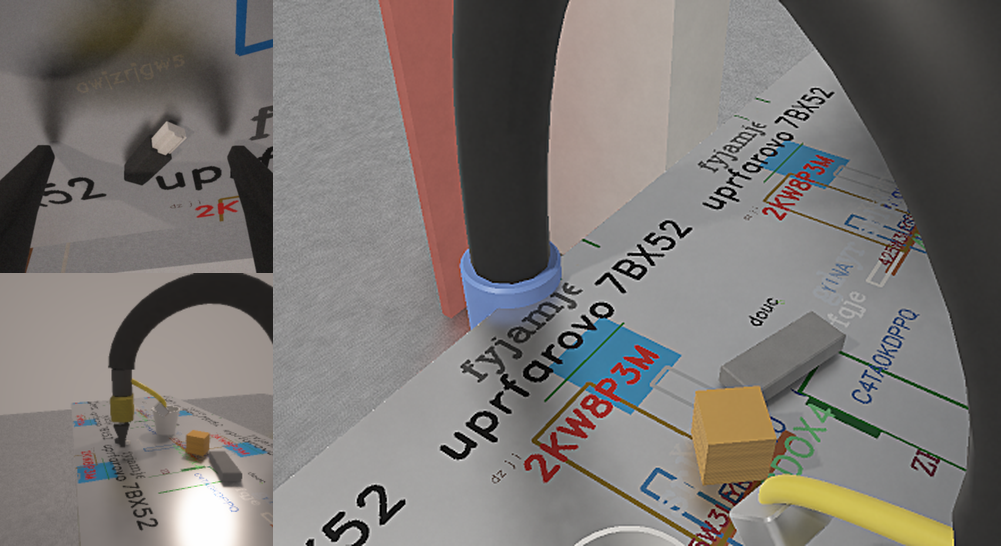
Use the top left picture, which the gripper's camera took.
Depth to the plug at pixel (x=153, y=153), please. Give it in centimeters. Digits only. 11.4
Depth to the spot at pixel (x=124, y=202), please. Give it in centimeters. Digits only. 18.1
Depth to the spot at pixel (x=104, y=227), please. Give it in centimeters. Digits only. 21.7
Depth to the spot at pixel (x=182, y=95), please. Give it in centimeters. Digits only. 10.4
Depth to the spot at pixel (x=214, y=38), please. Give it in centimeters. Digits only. 8.5
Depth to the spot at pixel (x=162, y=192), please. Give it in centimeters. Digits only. 17.0
